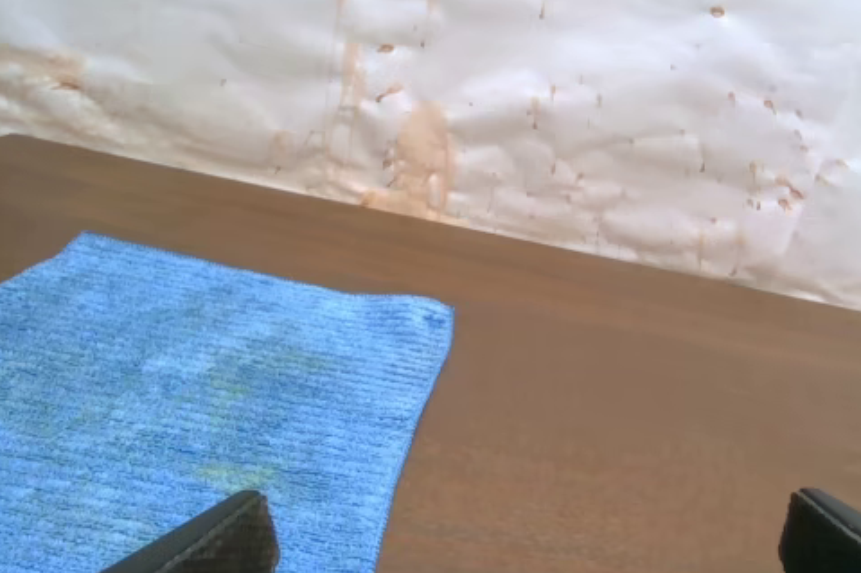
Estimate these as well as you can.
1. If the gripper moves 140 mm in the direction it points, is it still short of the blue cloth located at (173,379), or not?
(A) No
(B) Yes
B
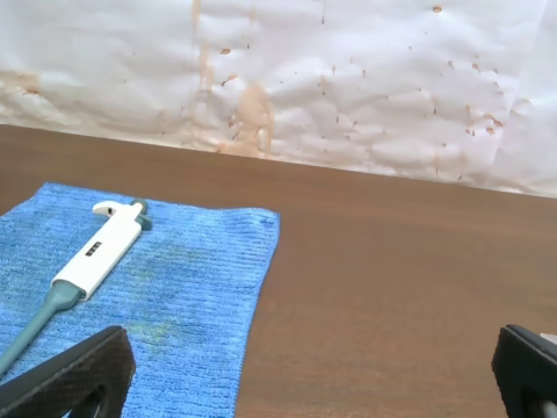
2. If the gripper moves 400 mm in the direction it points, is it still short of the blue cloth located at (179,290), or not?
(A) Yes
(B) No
B
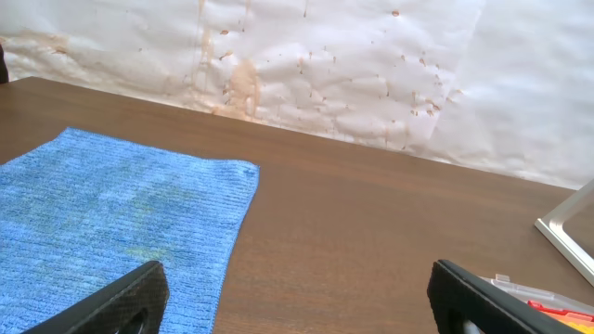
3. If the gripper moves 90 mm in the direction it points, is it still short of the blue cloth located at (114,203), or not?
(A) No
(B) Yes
B
